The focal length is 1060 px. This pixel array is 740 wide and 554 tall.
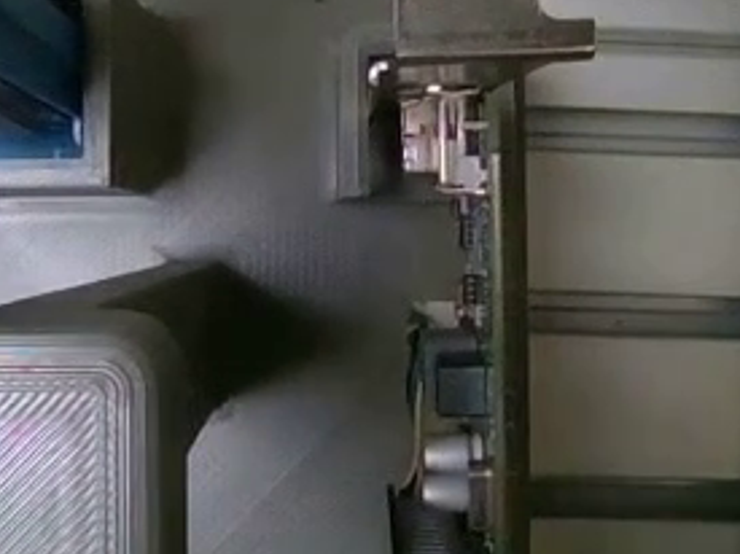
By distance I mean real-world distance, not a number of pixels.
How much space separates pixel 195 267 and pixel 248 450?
1.58 inches

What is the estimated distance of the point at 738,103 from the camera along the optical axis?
229 millimetres

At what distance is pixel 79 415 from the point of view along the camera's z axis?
0.078m

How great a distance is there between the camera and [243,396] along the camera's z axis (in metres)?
0.220

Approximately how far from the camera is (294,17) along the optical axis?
21.8cm

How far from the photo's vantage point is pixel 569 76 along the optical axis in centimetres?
22.7

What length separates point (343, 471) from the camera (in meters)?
0.221

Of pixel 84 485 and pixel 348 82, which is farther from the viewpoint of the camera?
pixel 348 82

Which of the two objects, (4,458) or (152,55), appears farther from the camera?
(152,55)

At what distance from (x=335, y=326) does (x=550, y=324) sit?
47 mm

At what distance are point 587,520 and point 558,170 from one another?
75mm

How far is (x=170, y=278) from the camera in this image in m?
0.186

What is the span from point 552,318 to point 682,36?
68 millimetres

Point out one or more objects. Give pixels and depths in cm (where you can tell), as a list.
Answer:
- gpu (504,350)
- grey fixture tray (254,213): 21.9 cm

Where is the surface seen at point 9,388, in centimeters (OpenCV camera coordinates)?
(-2.6, 0.8, 7.8)

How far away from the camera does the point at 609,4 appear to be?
0.227m

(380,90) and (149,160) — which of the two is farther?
(149,160)

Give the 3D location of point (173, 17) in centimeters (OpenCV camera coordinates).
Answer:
(-4.1, -5.4, 21.7)
